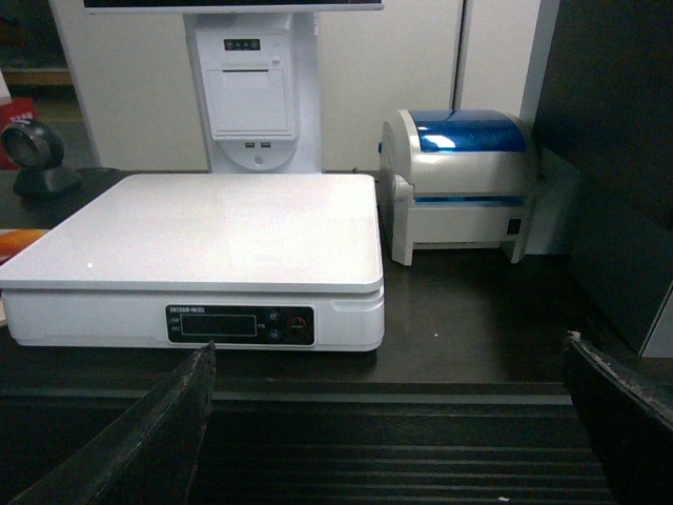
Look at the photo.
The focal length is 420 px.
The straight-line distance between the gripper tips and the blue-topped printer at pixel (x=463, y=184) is 435 mm.
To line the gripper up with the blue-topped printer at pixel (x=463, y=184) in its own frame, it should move 126 mm to the right and 102 mm down.
